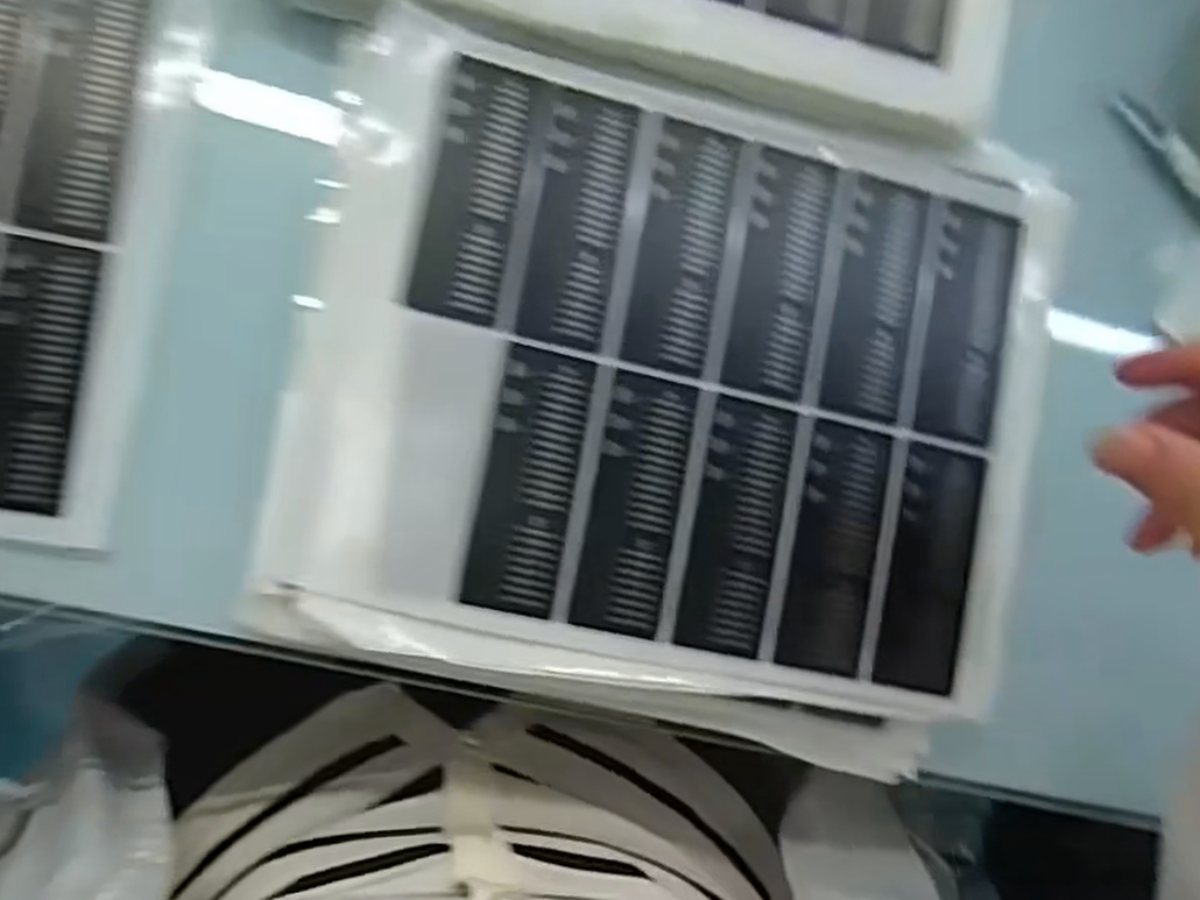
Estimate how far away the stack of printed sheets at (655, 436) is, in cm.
33.1
